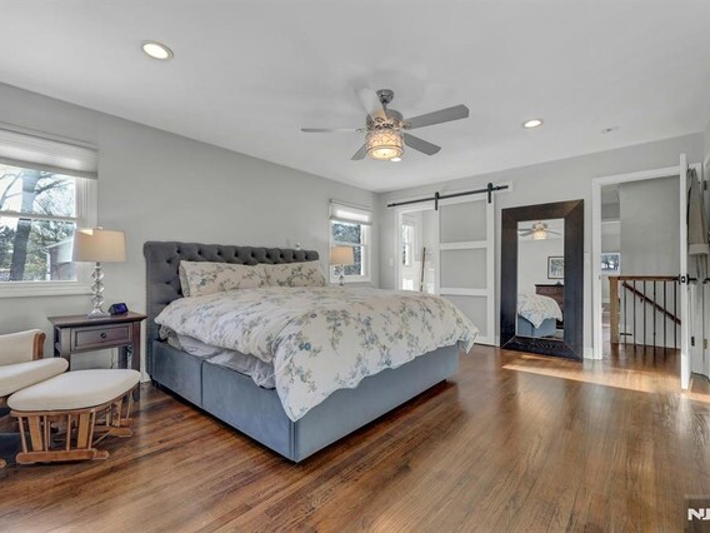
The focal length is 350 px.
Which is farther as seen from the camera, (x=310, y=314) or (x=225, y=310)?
(x=225, y=310)

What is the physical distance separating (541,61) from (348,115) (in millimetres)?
1519

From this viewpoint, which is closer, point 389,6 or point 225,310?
point 389,6

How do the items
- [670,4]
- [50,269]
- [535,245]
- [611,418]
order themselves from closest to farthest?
[670,4], [611,418], [50,269], [535,245]

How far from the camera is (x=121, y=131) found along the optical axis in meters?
3.29

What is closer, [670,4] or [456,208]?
[670,4]

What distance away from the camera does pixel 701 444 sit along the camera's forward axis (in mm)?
2072

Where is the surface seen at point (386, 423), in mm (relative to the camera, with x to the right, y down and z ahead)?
(227, 1110, 2491)

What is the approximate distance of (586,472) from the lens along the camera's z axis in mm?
1826

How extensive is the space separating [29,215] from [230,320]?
1973 mm

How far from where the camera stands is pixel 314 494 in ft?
5.61

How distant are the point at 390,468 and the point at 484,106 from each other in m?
2.81

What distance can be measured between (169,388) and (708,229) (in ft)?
16.0

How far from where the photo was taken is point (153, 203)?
3.49 m

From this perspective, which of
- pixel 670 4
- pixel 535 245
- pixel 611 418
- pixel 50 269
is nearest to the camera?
pixel 670 4

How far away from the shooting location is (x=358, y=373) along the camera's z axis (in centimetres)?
212

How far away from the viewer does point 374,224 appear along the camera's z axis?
6224 millimetres

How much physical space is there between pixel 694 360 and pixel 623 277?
150 cm

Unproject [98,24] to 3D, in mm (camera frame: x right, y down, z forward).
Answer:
(-1440, -1358, 2018)

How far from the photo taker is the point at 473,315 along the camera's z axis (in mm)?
5156

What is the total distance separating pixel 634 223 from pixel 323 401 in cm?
532

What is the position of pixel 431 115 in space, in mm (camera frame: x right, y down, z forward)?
(533, -1041, 2427)

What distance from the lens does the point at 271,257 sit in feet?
14.5
